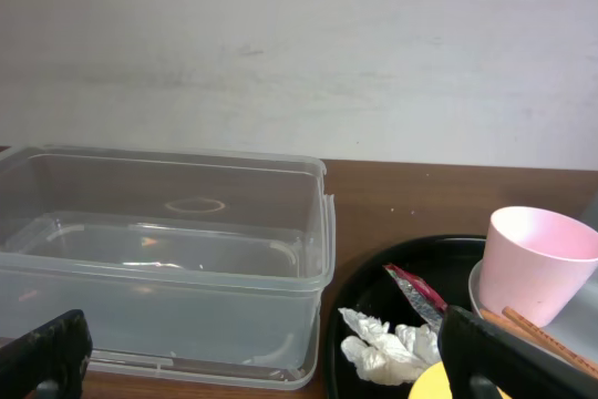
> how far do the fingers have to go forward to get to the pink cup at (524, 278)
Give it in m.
0.155 metres
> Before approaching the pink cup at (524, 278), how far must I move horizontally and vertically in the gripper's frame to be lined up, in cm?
Right 20.3 centimetres, down 10.7 centimetres
